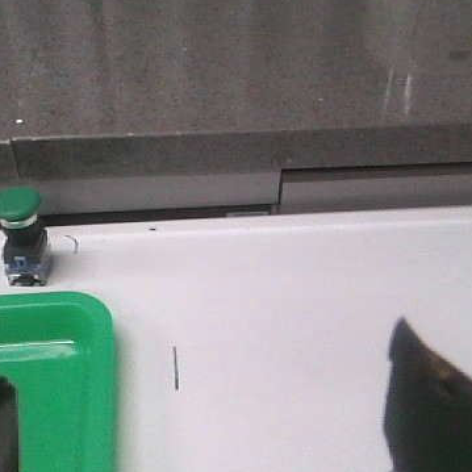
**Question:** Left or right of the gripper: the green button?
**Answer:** Going by the photo, left.

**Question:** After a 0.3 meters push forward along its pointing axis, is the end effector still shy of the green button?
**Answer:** Yes

